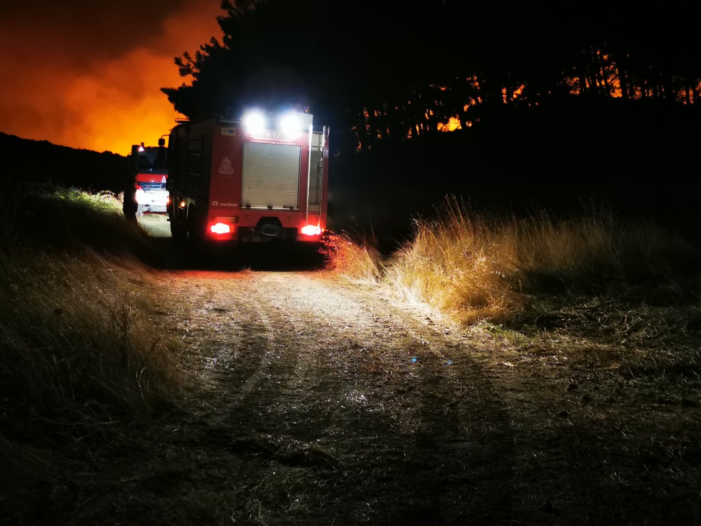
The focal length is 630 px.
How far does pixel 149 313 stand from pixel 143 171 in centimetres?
1436

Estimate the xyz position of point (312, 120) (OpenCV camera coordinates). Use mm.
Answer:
(-844, -3171, 13946)

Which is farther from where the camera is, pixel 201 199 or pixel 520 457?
pixel 201 199

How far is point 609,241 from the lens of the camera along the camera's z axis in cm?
963

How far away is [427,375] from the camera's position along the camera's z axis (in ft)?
19.4

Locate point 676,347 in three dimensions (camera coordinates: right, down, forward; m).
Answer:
(3.31, 0.86, 6.40)

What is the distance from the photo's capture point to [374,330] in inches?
304

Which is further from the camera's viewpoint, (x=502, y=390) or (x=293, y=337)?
(x=293, y=337)

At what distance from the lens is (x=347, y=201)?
25790mm

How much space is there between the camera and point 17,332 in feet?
17.2

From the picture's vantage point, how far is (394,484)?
3745 millimetres

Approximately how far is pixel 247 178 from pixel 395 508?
10.8m

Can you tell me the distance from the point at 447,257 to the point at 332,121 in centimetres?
2776

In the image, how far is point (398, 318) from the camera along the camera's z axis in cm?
852

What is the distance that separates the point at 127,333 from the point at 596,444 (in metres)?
3.89

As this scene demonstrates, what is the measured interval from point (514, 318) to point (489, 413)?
10.1 feet

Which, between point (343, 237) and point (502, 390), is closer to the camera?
point (502, 390)

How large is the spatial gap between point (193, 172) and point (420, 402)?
38.5ft

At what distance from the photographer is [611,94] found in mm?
37023

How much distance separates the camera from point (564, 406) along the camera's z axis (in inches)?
201

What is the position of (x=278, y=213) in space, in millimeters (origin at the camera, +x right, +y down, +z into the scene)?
(-1583, -1089, 13898)

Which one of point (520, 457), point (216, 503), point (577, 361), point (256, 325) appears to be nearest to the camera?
point (216, 503)

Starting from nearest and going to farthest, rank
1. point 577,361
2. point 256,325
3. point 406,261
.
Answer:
point 577,361 → point 256,325 → point 406,261
